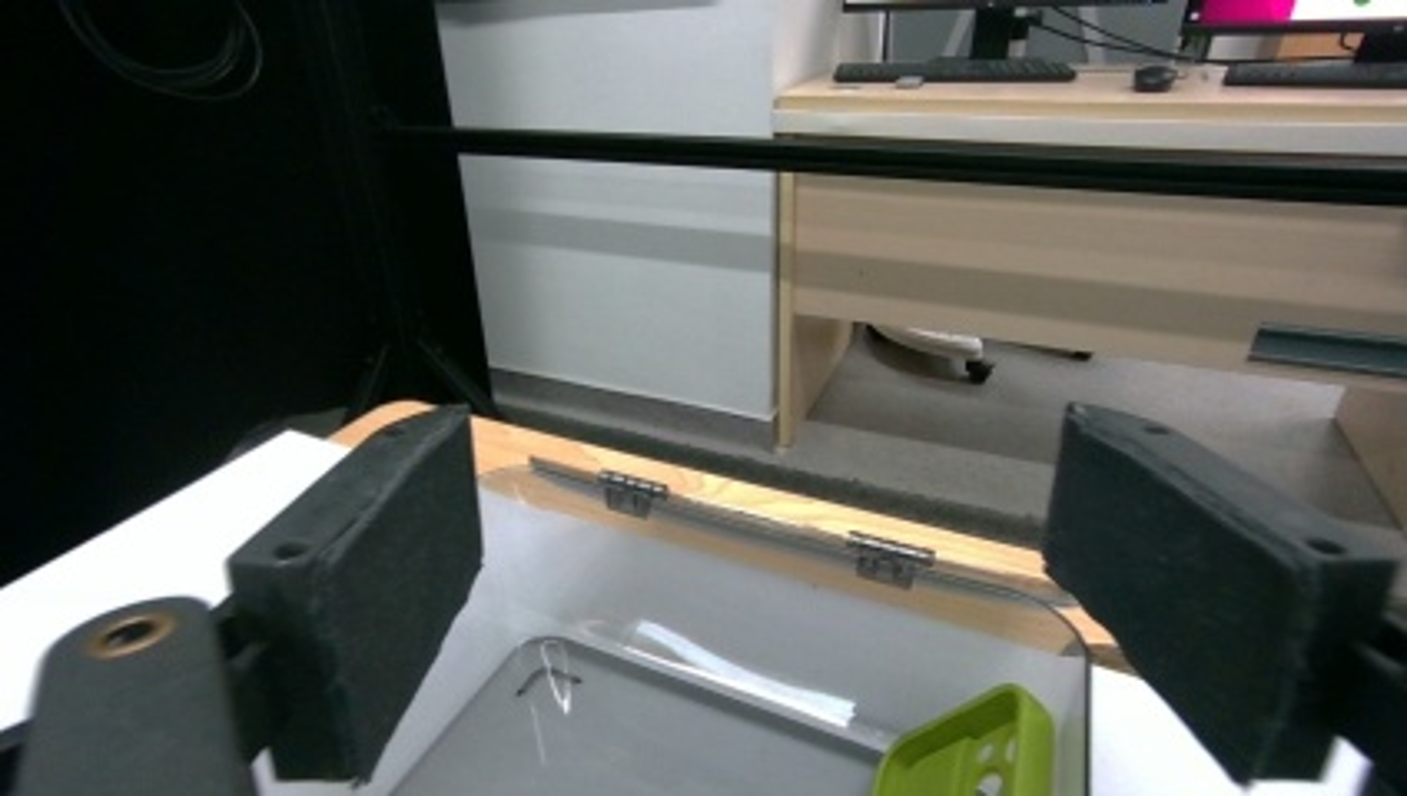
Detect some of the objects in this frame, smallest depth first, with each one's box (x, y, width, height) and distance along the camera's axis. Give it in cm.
green plastic container: [873, 683, 182, 113], 23.5 cm
wooden desk: [332, 401, 796, 269], 53.6 cm
black computer mouse: [1132, 63, 46, 30], 112.6 cm
wooden desk: [773, 66, 634, 378], 115.1 cm
black keyboard: [1224, 63, 183, 27], 115.7 cm
coiled black cable: [56, 0, 209, 103], 122.5 cm
black keyboard: [833, 60, 242, 23], 133.7 cm
office chair: [869, 325, 127, 60], 182.2 cm

